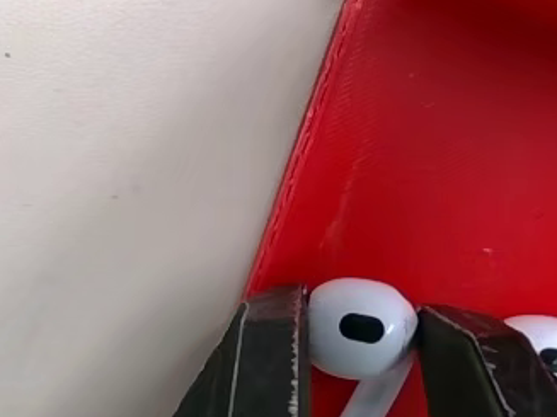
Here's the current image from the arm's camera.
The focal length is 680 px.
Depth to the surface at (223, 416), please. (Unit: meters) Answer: 0.067
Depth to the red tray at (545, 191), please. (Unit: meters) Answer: 0.106
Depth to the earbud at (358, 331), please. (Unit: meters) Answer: 0.088
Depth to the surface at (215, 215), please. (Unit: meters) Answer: 0.107
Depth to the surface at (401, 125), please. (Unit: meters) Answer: 0.103
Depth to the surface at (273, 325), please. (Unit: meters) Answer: 0.083
